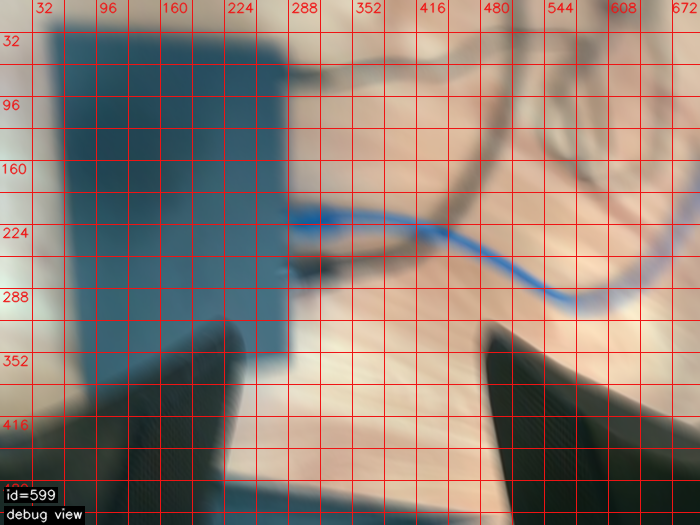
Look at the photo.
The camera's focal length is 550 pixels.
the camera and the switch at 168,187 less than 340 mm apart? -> yes
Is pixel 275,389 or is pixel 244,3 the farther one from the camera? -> pixel 275,389
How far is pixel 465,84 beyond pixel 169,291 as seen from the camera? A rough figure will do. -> 78 mm
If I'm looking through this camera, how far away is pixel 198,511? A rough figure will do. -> 111 mm
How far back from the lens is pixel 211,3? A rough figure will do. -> 256 mm
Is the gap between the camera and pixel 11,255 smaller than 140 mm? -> no
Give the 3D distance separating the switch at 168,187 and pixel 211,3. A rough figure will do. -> 91 mm
